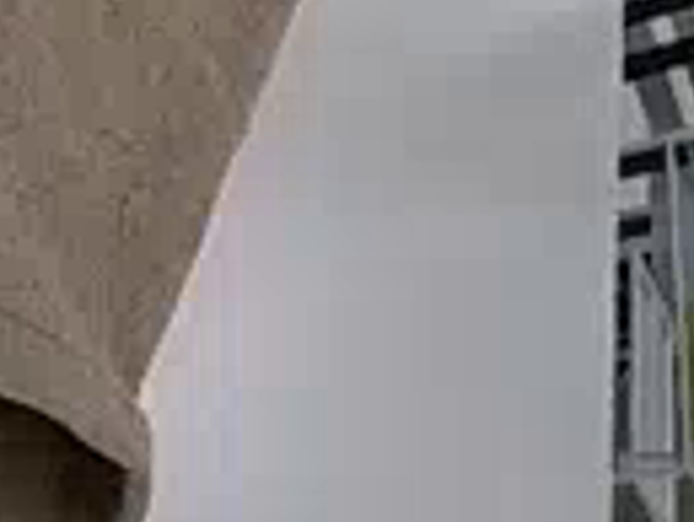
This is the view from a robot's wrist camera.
Now find how far point (x=476, y=374) is from point (x=470, y=266).
A. 3.7 centimeters B. 13.4 centimeters C. 5.7 centimeters D. 8.7 centimeters
=> C. 5.7 centimeters
How much distance separates the camera from point (x=293, y=330)?
A. 40.6 centimeters B. 68.5 centimeters
=> A. 40.6 centimeters
Quick check: how far is point (x=293, y=330) from point (x=680, y=336)?
A. 39.6 centimeters B. 80.5 centimeters C. 163.6 centimeters
=> C. 163.6 centimeters
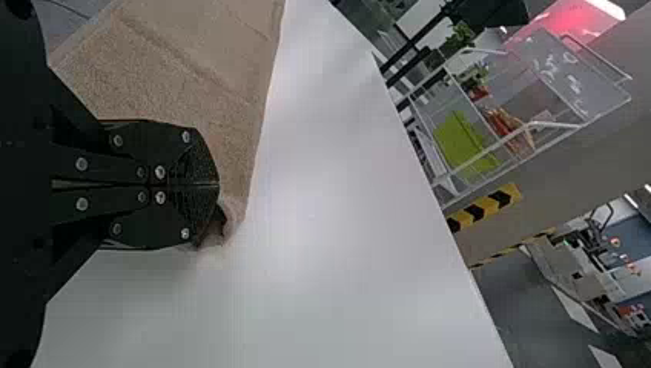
Now find how far point (x=522, y=108) is from point (x=536, y=278).
A. 178.2 centimeters B. 378.7 centimeters
=> B. 378.7 centimeters
How much distance separates the camera from point (x=214, y=324)?
A. 39.1 centimeters B. 20.5 centimeters
=> B. 20.5 centimeters
Quick check: how far is point (x=579, y=348) from point (x=214, y=324)?
A. 1149.9 centimeters B. 589.0 centimeters C. 4382.6 centimeters D. 2244.9 centimeters
=> B. 589.0 centimeters
